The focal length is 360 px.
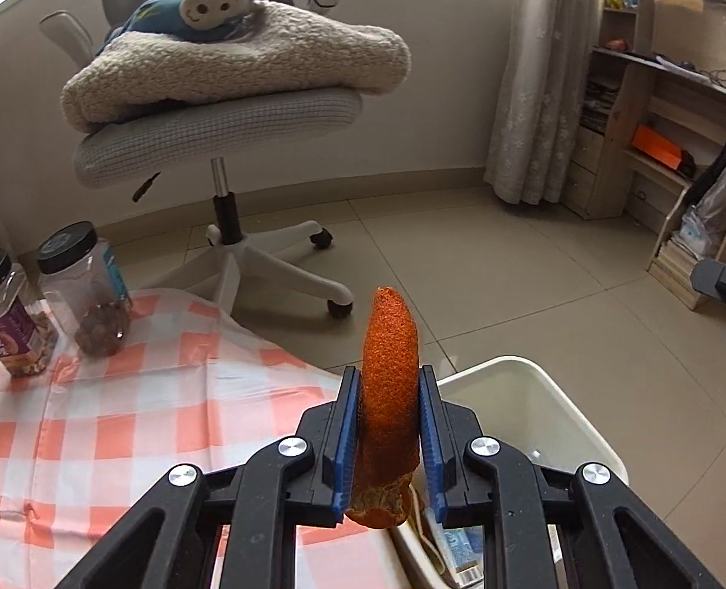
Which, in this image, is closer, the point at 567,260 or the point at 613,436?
the point at 613,436

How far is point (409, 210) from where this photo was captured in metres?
1.273

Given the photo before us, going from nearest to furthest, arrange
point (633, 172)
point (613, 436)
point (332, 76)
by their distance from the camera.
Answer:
1. point (332, 76)
2. point (613, 436)
3. point (633, 172)

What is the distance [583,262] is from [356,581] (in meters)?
1.134

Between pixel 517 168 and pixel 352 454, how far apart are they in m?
1.299

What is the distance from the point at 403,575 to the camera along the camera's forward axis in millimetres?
228

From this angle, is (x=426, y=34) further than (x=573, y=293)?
Yes

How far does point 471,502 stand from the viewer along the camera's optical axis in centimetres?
6.5

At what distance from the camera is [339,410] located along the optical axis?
0.096 metres

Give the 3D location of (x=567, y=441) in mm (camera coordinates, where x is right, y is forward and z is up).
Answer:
(227, 337, -168)

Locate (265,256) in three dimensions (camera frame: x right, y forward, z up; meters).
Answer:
(-0.220, 0.796, 0.086)

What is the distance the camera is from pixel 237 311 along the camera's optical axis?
84.7cm

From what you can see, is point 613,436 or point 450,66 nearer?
point 613,436

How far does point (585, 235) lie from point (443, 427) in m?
1.371

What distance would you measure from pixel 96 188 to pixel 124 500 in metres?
0.391

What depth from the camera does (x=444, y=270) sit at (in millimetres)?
987

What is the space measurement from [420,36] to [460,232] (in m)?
0.729

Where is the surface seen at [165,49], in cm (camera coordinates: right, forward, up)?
(-27.3, 34.8, 32.4)

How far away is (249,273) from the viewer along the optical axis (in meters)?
0.805

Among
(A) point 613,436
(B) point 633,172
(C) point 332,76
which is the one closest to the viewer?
(C) point 332,76

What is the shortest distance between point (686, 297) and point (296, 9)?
131.9 centimetres

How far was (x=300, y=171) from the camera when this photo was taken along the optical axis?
124.2cm

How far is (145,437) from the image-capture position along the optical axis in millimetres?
312
